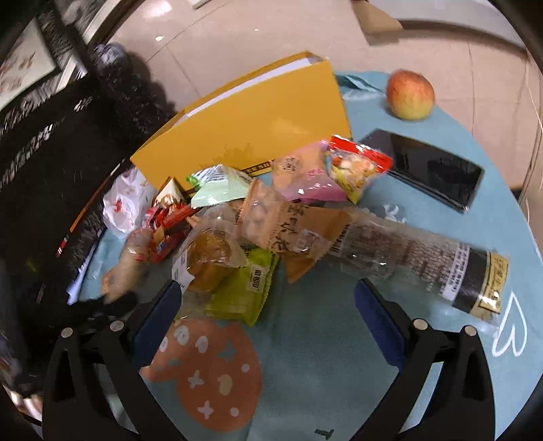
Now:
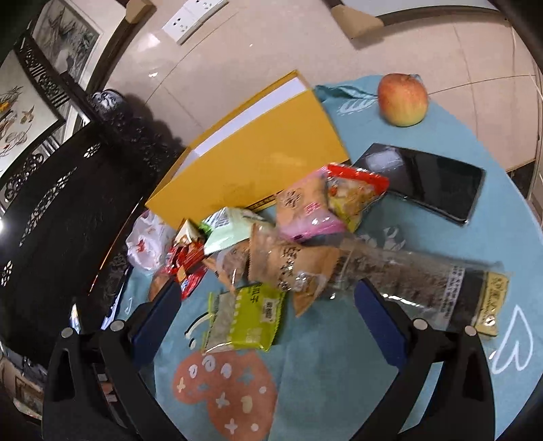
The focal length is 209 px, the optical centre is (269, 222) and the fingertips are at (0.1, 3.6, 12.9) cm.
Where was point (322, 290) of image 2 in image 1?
[322, 256]
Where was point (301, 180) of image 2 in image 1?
[302, 148]
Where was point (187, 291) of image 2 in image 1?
[163, 254]
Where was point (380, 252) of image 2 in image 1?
[386, 222]
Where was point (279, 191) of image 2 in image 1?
[275, 158]
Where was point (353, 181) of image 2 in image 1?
[356, 155]
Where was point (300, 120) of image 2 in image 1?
[312, 88]
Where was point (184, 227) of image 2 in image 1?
[168, 186]
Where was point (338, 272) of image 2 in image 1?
[341, 239]
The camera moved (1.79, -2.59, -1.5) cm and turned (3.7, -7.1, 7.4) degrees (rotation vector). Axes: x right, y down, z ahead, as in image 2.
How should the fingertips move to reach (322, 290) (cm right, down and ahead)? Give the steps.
In image 1: (322, 256)
Lens distortion: small
Corrected for the turn = (322, 256) rotated by (-3.7, 7.1, -7.4) degrees = (357, 262)
Parallax in x = 357 - 322 = 35 px
Pixels from centre = 357 - 269 = 88 px
Depth = (focal length * move right - pixels from centre * move ahead) / parallax = (209 * 1.79 - 88 * (-1.5)) / 35 = (374.11 - (-132)) / 35 = 506.11 / 35 = 14.5 cm
Right of the camera: about 3.9 cm
Down from the camera: about 5.1 cm
Offset = (right, down, depth) - fingertips = (3.9, 5.1, 14.5) - (0.1, 3.6, 12.9) = (3.8, 1.5, 1.6) cm
Between the fingers? maybe
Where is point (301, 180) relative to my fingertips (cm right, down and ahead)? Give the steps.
In image 1: (302, 148)
Lens distortion: too large to triangulate
Depth: about 24.7 cm
Right of the camera = (x - centre x) * depth / focal length = (301 - 269) * 24.7 / 209 = 3.8 cm
Down from the camera = (y - centre y) * depth / focal length = (180 - 222) * 24.7 / 209 = -5.0 cm
Offset = (right, down, depth) - fingertips = (3.8, -5.0, 24.7) - (0.1, 3.6, 12.9) = (3.7, -8.6, 11.8) cm
Between the fingers? no
